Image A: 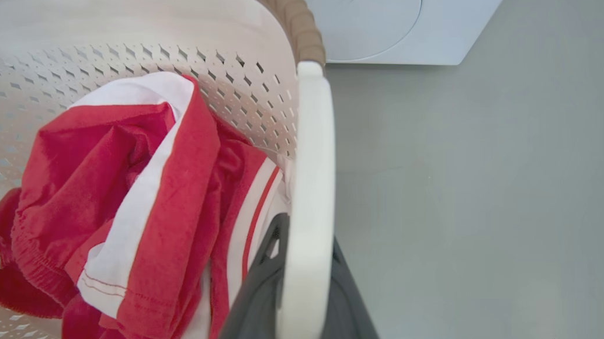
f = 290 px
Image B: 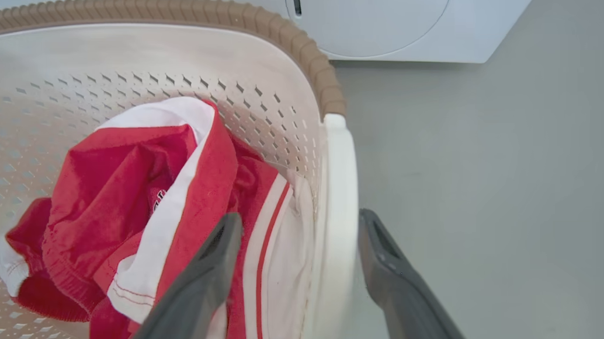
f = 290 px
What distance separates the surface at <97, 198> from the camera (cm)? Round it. 20 cm
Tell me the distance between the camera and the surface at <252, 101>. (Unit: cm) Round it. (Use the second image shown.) 18 cm
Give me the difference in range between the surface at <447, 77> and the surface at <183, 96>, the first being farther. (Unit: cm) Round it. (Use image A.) 8 cm
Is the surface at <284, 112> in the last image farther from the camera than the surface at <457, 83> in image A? no
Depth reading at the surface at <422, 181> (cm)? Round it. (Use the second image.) 26 cm
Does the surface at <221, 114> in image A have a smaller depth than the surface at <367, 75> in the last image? yes
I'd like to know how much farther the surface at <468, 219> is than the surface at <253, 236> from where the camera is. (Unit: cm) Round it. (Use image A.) 4 cm
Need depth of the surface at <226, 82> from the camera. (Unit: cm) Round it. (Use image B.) 18 cm
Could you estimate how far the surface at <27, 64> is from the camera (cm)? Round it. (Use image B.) 18 cm
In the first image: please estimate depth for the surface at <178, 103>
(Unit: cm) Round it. 18 cm
